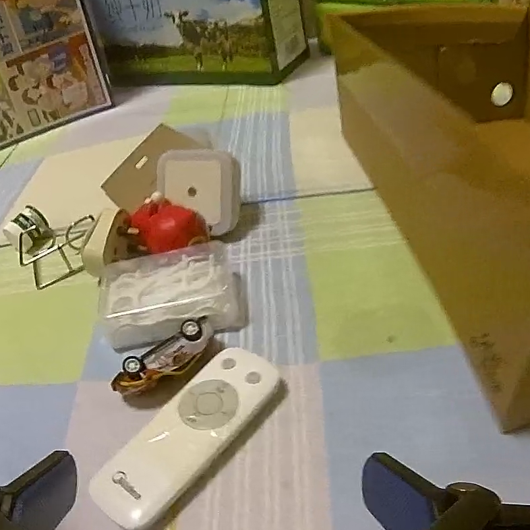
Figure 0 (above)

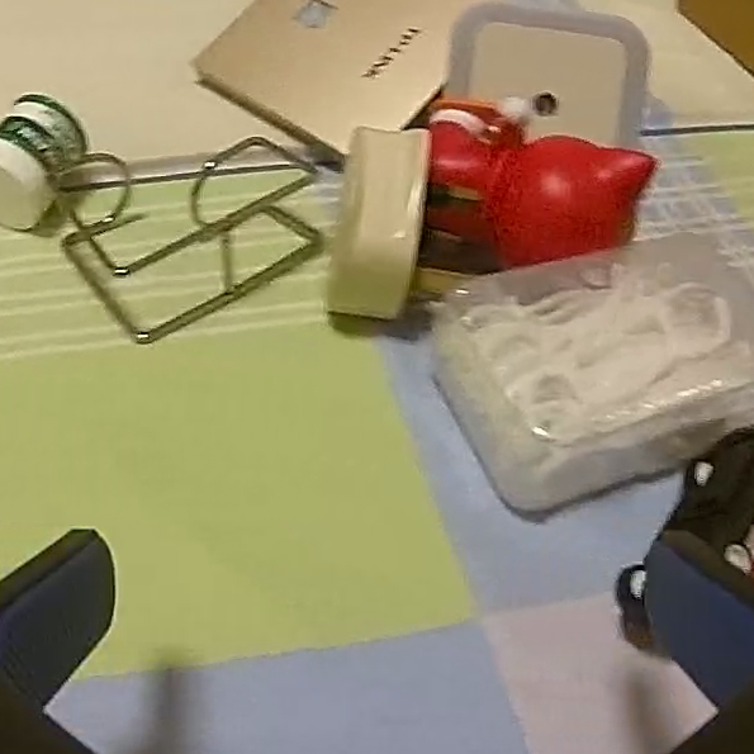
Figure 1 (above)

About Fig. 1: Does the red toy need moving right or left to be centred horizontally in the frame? left
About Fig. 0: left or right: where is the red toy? left
